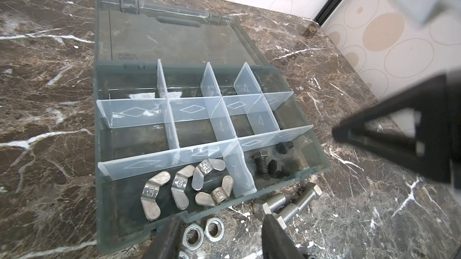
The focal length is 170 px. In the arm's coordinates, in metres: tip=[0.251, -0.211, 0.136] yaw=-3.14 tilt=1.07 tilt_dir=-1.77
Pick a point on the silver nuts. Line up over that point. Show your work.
Silver nuts: pixel (187, 237)
Spot straight below the gripper: (180, 237)
Error right in the picture: about 0.006 m
Error up in the picture: about 0.000 m
Picture right, in the arm's axes = (cos(yaw), sin(yaw)) = (cos(-3.14), sin(-3.14)) = (-1.000, -0.002)
Picture up, in the arm's axes = (-sin(yaw), cos(yaw)) = (0.002, -1.000)
Move = error right * picture right + error up * picture up = 0.006 * (-1.000, -0.002) + 0.000 * (0.002, -1.000) = (-0.006, 0.000) m
Target = tip + move = (0.251, -0.211) + (-0.006, 0.000) = (0.245, -0.211) m
Length of the move = sqrt((-0.006)^2 + 0.000^2) = 0.006 m
Lined up before moving (within 0.02 m)? 0.006 < 0.02, so yes
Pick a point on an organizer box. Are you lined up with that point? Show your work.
Organizer box: pixel (120, 227)
Spot straight below the gripper: (180, 237)
Error right in the picture: about -0.064 m
Error up in the picture: about 0.008 m
Picture right, in the arm's axes = (cos(yaw), sin(yaw)) = (cos(-3.14), sin(-3.14)) = (-1.000, -0.002)
Picture up, in the arm's axes = (-sin(yaw), cos(yaw)) = (0.002, -1.000)
Move = error right * picture right + error up * picture up = -0.064 * (-1.000, -0.002) + 0.008 * (0.002, -1.000) = (0.064, -0.008) m
Target = tip + move = (0.251, -0.211) + (0.064, -0.008) = (0.315, -0.219) m
Length of the move = sqrt(0.064^2 + (-0.008)^2) = 0.064 m
Lined up (within 0.02 m)? 0.064 >= 0.02, so no
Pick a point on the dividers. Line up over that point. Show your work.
Dividers: pixel (226, 131)
Spot straight below the gripper: (180, 237)
Error right in the picture: about 0.041 m
Error up in the picture: about 0.115 m
Picture right, in the arm's axes = (cos(yaw), sin(yaw)) = (cos(-3.14), sin(-3.14)) = (-1.000, -0.002)
Picture up, in the arm's axes = (-sin(yaw), cos(yaw)) = (0.002, -1.000)
Move = error right * picture right + error up * picture up = 0.041 * (-1.000, -0.002) + 0.115 * (0.002, -1.000) = (-0.041, -0.115) m
Target = tip + move = (0.251, -0.211) + (-0.041, -0.115) = (0.210, -0.326) m
Length of the move = sqrt((-0.041)^2 + (-0.115)^2) = 0.122 m
Lined up before moving (within 0.02 m)? 0.122 >= 0.02, so no
